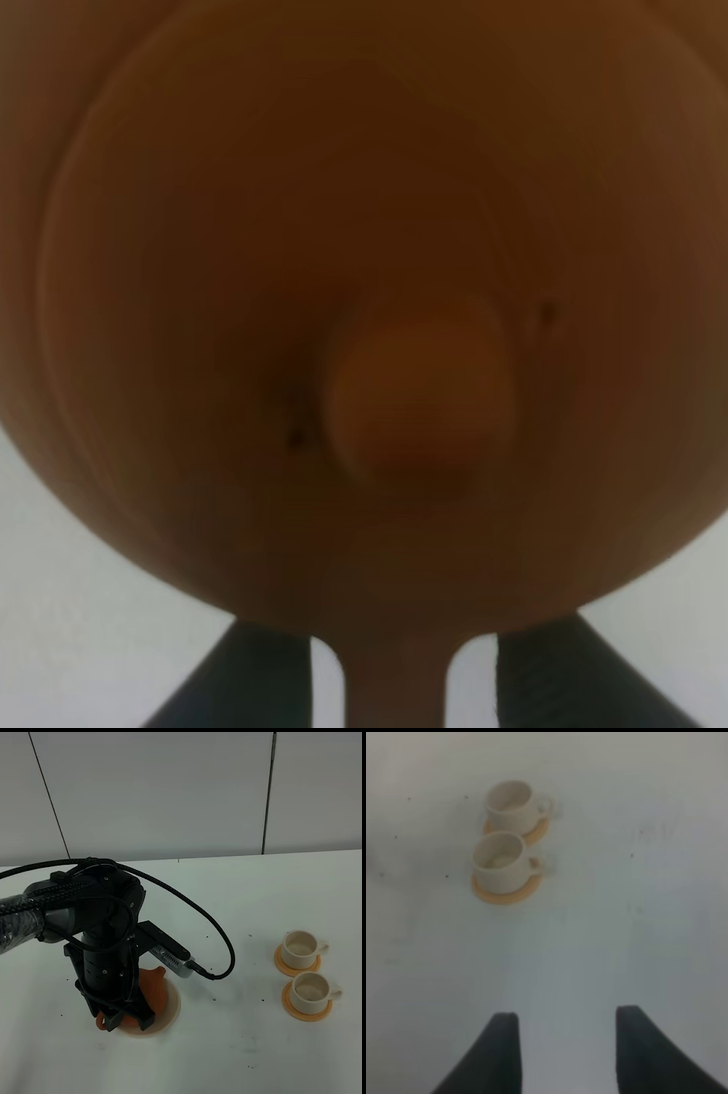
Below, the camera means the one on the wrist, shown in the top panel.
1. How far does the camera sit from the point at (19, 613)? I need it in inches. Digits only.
7.6
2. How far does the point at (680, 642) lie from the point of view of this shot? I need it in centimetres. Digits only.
17.8
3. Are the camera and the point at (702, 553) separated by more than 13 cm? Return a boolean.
true
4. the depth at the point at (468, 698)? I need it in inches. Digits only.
7.7
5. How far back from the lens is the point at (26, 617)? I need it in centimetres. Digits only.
19.4
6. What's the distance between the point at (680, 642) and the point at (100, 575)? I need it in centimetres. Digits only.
11.3
